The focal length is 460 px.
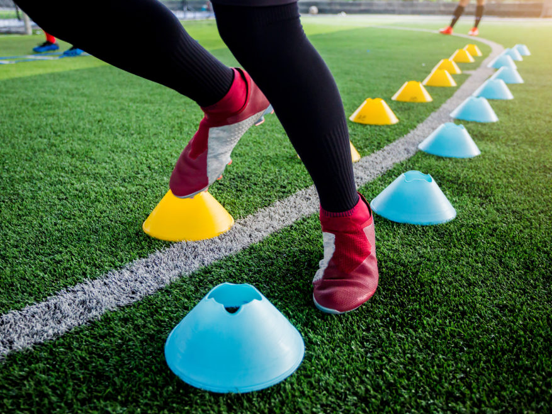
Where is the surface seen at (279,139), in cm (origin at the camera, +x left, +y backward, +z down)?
(-2, -282, -41)

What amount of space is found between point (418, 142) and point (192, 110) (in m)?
1.71

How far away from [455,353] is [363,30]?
1273 centimetres

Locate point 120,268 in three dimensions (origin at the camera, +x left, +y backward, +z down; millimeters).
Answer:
(492, -1466, 196)

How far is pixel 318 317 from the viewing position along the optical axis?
125cm

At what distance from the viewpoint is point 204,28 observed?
1206cm

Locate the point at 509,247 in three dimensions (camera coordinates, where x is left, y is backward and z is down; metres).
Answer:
(-0.81, -1.61, 0.14)

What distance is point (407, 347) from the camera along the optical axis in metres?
1.13

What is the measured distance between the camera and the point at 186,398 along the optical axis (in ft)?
3.23

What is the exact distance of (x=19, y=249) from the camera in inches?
61.6

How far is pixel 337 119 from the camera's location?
117 centimetres

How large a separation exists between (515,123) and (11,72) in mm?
5053

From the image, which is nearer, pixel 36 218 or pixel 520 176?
pixel 36 218

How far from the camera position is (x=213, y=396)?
0.99m

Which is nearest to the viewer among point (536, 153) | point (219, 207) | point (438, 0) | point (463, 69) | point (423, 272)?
point (423, 272)

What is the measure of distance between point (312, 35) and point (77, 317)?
10.6m

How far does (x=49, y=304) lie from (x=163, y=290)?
12.2 inches

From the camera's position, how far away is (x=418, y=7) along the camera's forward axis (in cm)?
2502

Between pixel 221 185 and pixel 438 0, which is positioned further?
pixel 438 0

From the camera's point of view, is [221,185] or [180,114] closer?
[221,185]

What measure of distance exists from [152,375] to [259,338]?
255 mm

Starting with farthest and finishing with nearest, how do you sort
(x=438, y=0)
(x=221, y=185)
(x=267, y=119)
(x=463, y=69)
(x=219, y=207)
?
(x=438, y=0)
(x=463, y=69)
(x=267, y=119)
(x=221, y=185)
(x=219, y=207)

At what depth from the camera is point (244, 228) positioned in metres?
1.74
